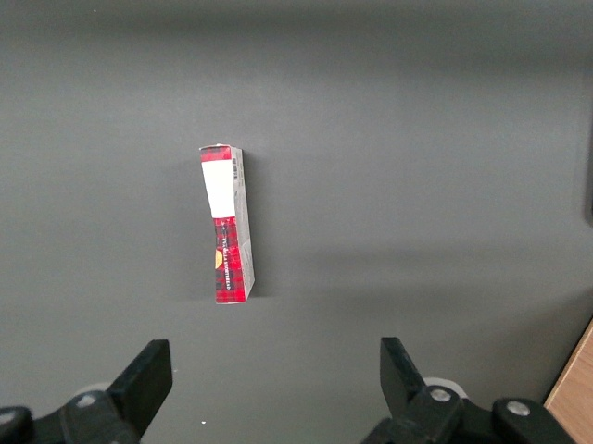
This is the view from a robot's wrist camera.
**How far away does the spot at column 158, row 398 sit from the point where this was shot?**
From the viewpoint of this photo, the spot at column 158, row 398 is 12.8 cm away.

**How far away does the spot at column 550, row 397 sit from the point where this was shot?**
From the viewpoint of this photo, the spot at column 550, row 397 is 60.1 cm away.

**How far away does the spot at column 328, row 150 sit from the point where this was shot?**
From the viewpoint of this photo, the spot at column 328, row 150 is 51.7 cm away.

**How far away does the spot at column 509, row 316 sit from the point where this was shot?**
From the viewpoint of this photo, the spot at column 509, row 316 is 56.6 cm away.

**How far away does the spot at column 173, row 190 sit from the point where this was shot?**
From the viewpoint of this photo, the spot at column 173, row 190 is 52.8 cm away.

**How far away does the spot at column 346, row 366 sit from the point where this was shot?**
From the viewpoint of this photo, the spot at column 346, row 366 is 58.8 cm away.

